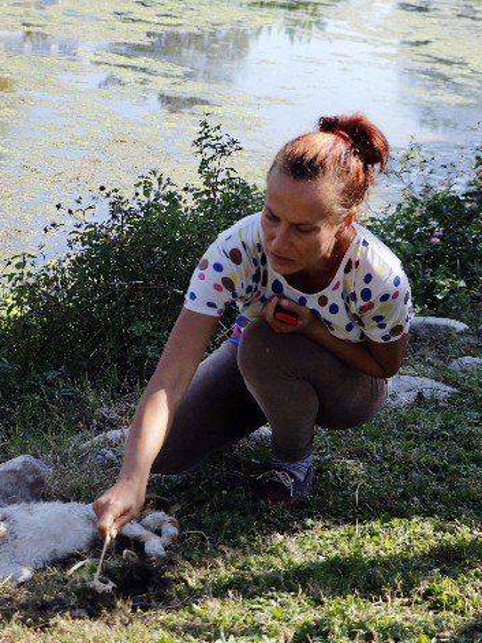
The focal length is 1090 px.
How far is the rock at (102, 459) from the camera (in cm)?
347.5
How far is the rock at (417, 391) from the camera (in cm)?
404.7
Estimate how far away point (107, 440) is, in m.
3.63
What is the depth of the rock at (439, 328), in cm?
501.6
